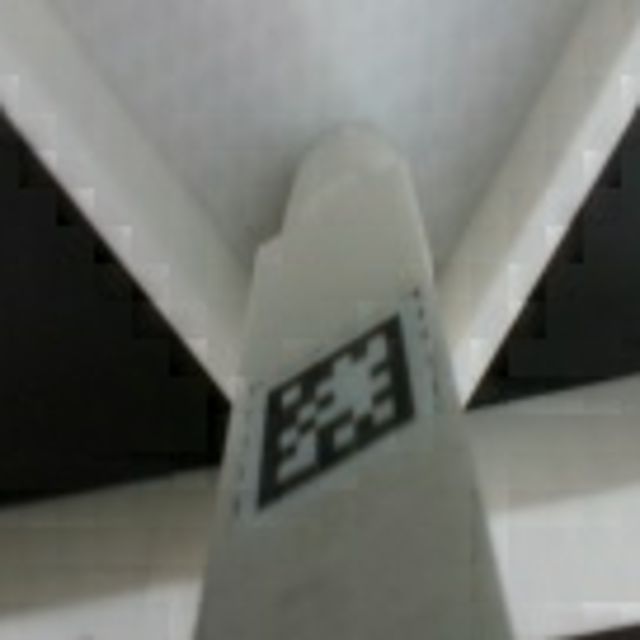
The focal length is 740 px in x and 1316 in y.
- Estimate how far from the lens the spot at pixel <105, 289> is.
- Roughly 0.184 metres
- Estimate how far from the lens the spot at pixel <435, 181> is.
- Roughly 0.175 metres
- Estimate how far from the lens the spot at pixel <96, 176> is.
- Roughly 0.153 metres
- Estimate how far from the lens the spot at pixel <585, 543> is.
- Roughly 0.166 metres
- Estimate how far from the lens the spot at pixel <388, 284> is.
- Roughly 0.113 metres
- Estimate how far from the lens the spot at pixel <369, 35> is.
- Roughly 0.169 metres
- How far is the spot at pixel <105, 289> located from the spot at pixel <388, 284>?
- Roughly 0.095 metres
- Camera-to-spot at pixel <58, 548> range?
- Roughly 0.184 metres
